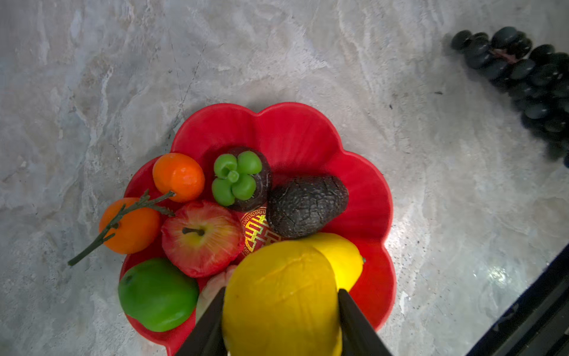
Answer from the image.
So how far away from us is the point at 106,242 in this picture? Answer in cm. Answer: 15.4 cm
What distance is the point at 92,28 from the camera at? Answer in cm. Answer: 24.7 cm
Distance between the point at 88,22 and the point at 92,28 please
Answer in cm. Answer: 0.8 cm
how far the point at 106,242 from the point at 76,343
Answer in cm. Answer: 17.5 cm
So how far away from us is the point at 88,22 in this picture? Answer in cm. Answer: 24.8 cm
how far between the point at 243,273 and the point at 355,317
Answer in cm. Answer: 4.5 cm
